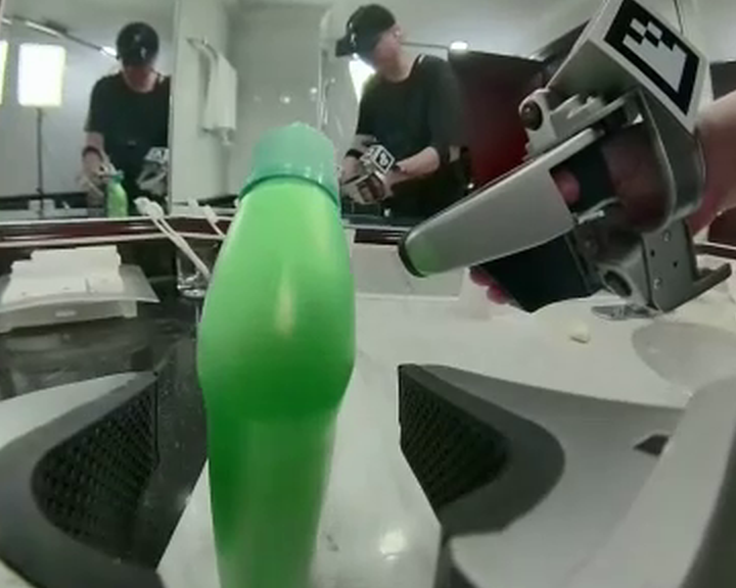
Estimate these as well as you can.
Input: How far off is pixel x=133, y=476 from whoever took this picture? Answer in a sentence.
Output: From the viewpoint of this photo, pixel x=133, y=476 is 8.5 centimetres away.
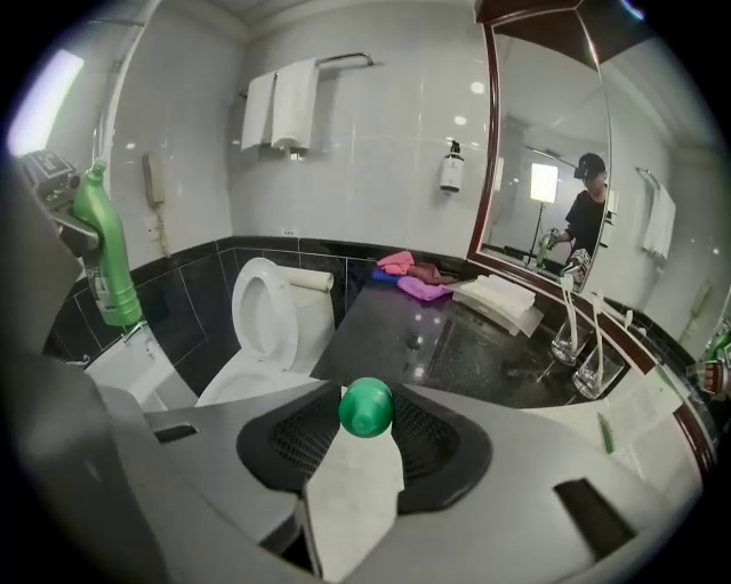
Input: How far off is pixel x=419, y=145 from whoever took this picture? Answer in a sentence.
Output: From the viewpoint of this photo, pixel x=419, y=145 is 46.0 centimetres away.
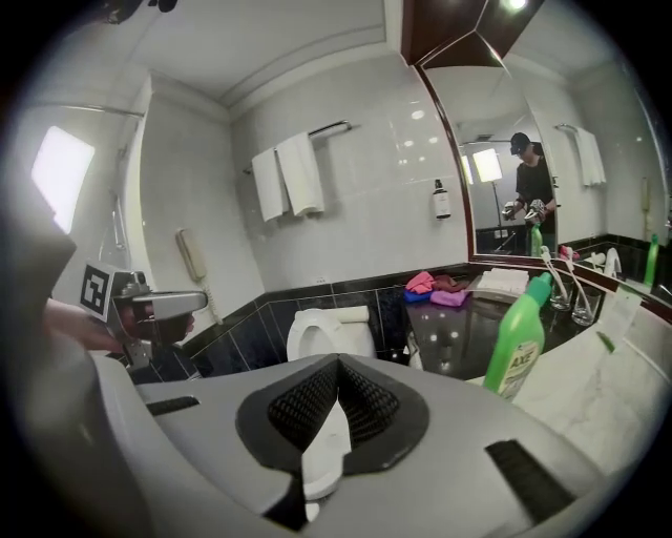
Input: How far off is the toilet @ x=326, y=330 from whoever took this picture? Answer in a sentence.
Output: From the viewpoint of this photo, the toilet @ x=326, y=330 is 63.6 centimetres away.
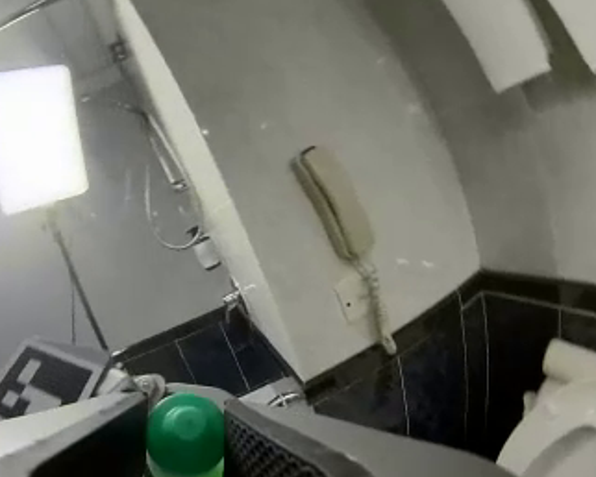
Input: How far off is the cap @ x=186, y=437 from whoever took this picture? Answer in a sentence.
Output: From the viewpoint of this photo, the cap @ x=186, y=437 is 7.4 centimetres away.
